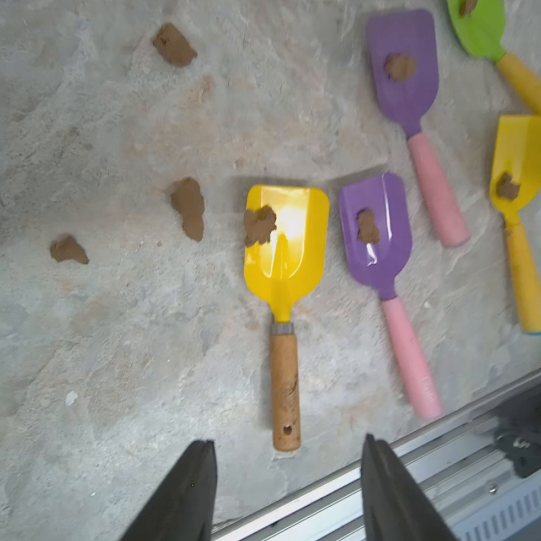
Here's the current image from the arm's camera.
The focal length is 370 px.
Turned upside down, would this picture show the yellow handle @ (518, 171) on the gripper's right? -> no
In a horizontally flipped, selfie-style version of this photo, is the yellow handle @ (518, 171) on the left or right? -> left
